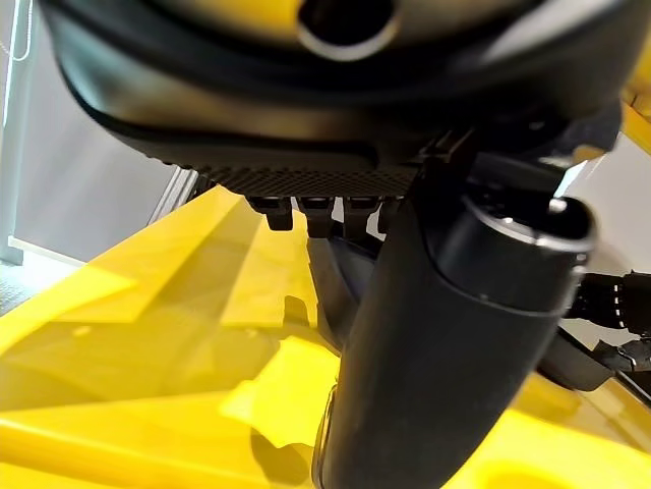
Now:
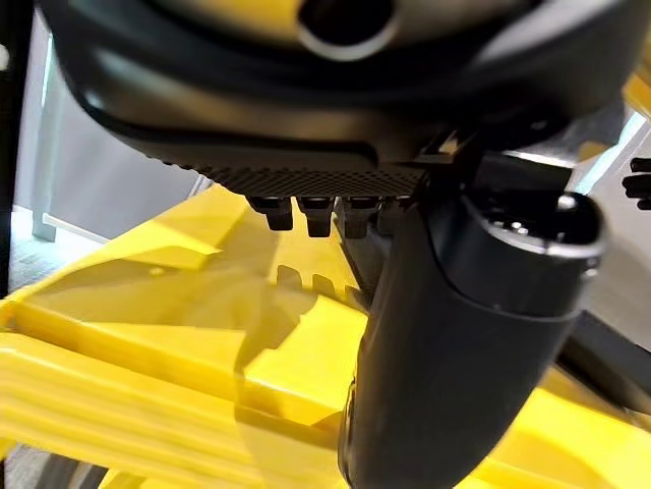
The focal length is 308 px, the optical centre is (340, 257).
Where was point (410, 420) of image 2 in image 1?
on the gripper
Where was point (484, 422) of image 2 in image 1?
on the gripper
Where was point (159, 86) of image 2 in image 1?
on the gripper
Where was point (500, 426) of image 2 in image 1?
on the gripper
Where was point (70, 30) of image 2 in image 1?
on the gripper
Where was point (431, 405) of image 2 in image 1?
on the gripper
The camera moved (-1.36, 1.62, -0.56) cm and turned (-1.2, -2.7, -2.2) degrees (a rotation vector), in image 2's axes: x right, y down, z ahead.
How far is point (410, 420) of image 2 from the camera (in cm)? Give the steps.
Match in image 1: it moves with the camera, so can't triangulate
Depth by eye ≈ 7.1 cm
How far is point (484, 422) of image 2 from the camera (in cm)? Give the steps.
Match in image 1: it moves with the camera, so can't triangulate
Depth by eye ≈ 6.7 cm
